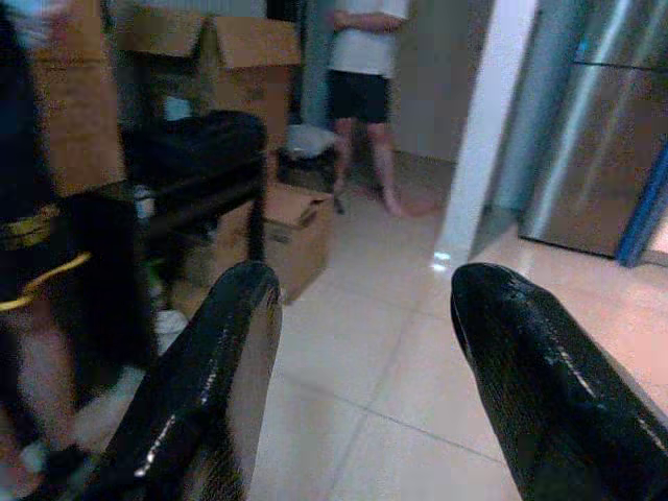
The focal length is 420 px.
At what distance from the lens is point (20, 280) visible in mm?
677

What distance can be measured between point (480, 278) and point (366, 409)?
3.533 feet

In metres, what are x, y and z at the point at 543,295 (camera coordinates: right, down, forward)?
(0.039, 0.009, 0.080)

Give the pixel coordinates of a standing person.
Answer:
(359, 63)

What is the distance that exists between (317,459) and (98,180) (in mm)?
792

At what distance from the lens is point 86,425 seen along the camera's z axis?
0.968 metres

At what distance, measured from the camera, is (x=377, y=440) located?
1.005 m

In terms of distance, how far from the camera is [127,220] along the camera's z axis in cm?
90.8

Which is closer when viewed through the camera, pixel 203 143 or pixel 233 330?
pixel 233 330

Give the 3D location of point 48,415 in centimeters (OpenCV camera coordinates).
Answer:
(-56.5, 33.6, 83.6)

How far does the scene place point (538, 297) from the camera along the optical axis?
0.254 ft

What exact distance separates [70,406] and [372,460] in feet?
2.141

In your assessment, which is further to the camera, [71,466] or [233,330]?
[71,466]

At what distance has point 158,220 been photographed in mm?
966

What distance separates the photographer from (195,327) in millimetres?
72

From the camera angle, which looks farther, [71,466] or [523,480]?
[71,466]

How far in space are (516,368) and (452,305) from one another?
0.044 metres

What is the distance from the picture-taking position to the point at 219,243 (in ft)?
4.004
